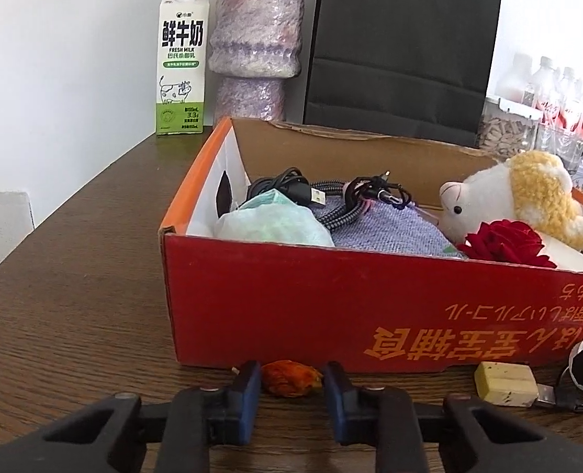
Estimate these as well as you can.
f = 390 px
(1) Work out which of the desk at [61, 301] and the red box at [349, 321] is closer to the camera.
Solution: the red box
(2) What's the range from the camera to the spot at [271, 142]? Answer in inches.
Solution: ~13.8 inches
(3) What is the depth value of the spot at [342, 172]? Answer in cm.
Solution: ~36.6 centimetres
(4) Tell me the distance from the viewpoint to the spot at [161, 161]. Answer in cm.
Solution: ~44.4 centimetres
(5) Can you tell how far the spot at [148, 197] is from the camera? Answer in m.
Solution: ~0.349 metres
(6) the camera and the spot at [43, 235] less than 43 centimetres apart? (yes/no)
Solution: yes
